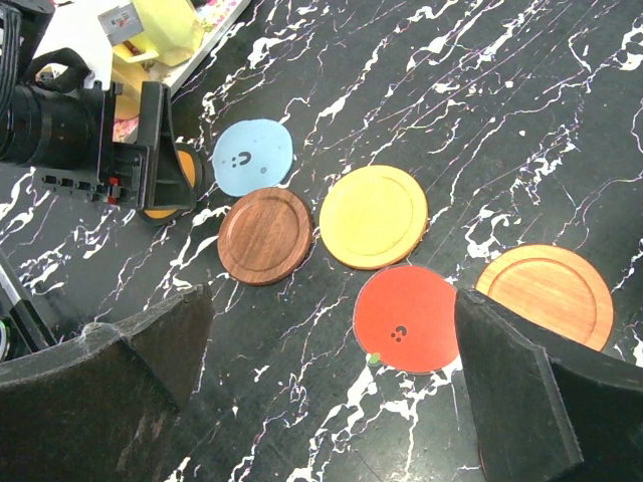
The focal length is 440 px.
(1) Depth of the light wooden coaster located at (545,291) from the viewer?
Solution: Around 28.7 centimetres.
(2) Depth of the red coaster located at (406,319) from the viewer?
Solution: Around 31.9 centimetres.
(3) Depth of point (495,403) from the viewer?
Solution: Around 10.5 centimetres.
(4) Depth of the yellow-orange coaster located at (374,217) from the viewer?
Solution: Around 35.1 centimetres.
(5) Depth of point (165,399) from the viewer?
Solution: Around 11.5 centimetres.
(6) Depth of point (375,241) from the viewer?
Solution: Around 34.4 centimetres.
